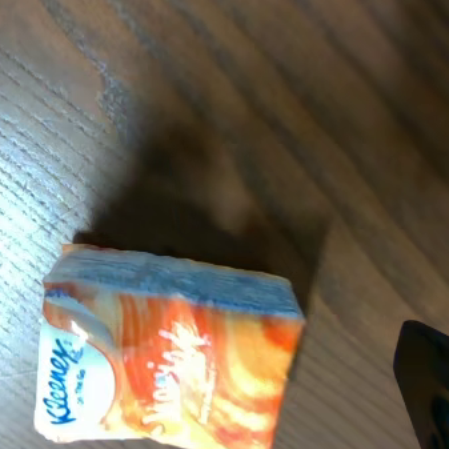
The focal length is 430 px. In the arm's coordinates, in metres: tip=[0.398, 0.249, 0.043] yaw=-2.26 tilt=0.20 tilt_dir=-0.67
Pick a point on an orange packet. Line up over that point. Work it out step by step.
Orange packet: pixel (171, 333)
Where the gripper would land: (165, 323)
Error right in the picture ~ 0.002 m
Error up in the picture ~ -0.004 m
Picture right, in the arm's axes = (cos(yaw), sin(yaw)) = (cos(-2.26), sin(-2.26)) = (-0.636, -0.772)
Picture up, in the arm's axes = (-sin(yaw), cos(yaw)) = (0.772, -0.636)
Move = error right * picture right + error up * picture up = 0.002 * (-0.636, -0.772) + (-0.004) * (0.772, -0.636) = (-0.004, 0.001) m
Goal = tip + move = (0.398, 0.249) + (-0.004, 0.001) = (0.394, 0.250) m
Distance to move = sqrt((-0.004)**2 + 0.001**2) = 0.004 m
Lined up already (within 0.02 m)? 0.004 < 0.02, so yes
